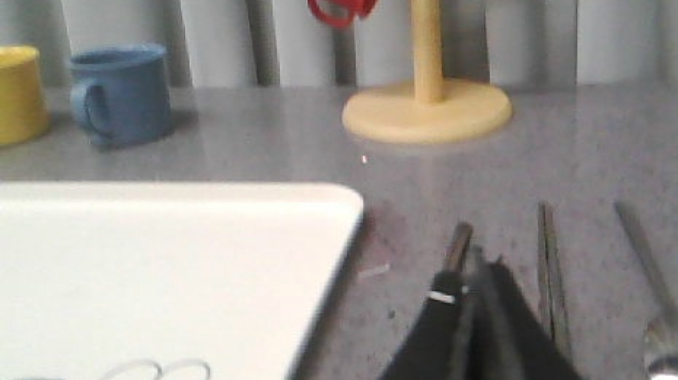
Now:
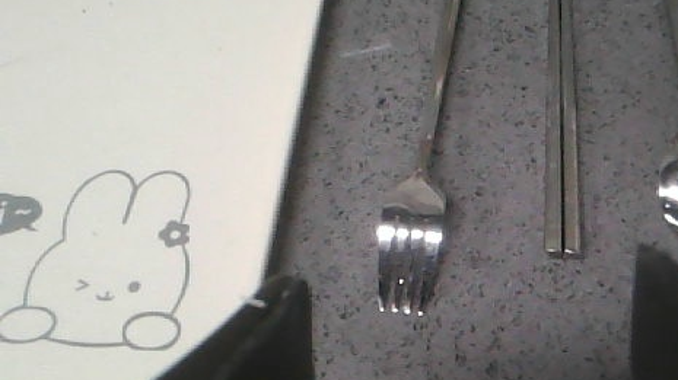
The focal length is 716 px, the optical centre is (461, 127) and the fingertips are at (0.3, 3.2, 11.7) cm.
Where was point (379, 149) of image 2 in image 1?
[387, 346]
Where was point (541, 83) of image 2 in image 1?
[533, 301]
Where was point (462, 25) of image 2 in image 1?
[464, 267]
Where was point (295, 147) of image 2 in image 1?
[310, 346]
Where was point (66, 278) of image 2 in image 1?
out of view
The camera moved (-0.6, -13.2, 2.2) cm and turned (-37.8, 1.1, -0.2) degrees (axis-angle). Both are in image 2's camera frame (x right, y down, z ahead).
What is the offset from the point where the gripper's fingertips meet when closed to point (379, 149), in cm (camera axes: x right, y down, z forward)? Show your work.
Same point in image 1: (387, 346)
Lens distortion: small
Without the rotation = (387, 346) rotated by (37.8, -1.1, 0.2) degrees = (371, -145)
Disparity in y = -145 - 149 = -294 px
Pixels from centre = -145 - 127 = -272 px
Depth = (focal length * move down - pixels from centre * move ahead) / disparity = (716 * (-13.2) - (-272) * 2.2) / (-294) = (-9451.2 - (-598.4)) / (-294) = -8852.8 / (-294) = 30.1 cm
Right of the camera = (x - centre x) * depth / focal length = (379 - 461) * 30.1 / 716 = -3.4 cm
Down from the camera = (y - centre y) * depth / focal length = (149 - 127) * 30.1 / 716 = 0.9 cm
From the fingertips = (right, down, depth) - fingertips = (-3.4, 0.9, 30.1) - (0.3, 3.2, 11.7) = (-3.7, -2.3, 18.4) cm
Would closing now pinch that exact spot? no
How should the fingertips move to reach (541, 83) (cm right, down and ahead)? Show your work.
Same point in image 1: (533, 301)
Lens distortion: small
Without the rotation = (533, 301) rotated by (37.8, -1.1, 0.2) degrees = (523, -194)
Disparity in y = -194 - 83 = -277 px
Pixels from centre = -194 - 127 = -321 px
Depth = (focal length * move down - pixels from centre * move ahead) / disparity = (716 * (-13.2) - (-321) * 2.2) / (-277) = (-9451.2 - (-706.2)) / (-277) = -8745 / (-277) = 31.6 cm
Right of the camera = (x - centre x) * depth / focal length = (541 - 461) * 31.6 / 716 = 3.5 cm
Down from the camera = (y - centre y) * depth / focal length = (83 - 127) * 31.6 / 716 = -1.9 cm
From the fingertips = (right, down, depth) - fingertips = (3.5, -1.9, 31.6) - (0.3, 3.2, 11.7) = (3.2, -5.1, 19.9) cm
Would closing now pinch that exact spot? no
